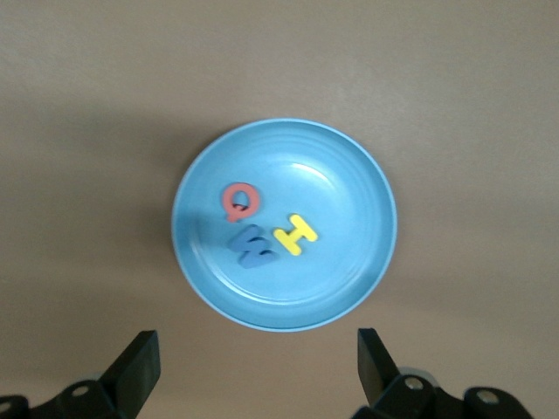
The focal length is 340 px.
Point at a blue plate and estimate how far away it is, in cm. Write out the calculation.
Location: (288, 157)
Endpoints: (171, 225), (396, 225)
Apparent size = 396 - 171 = 225 px
Actual size: about 19.8 cm
Depth = focal length * actual size / apparent size = 340 * 19.8 / 225 = 29.9 cm
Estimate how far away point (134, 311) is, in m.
0.34
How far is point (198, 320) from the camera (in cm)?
34.5
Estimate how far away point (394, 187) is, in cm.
31.8
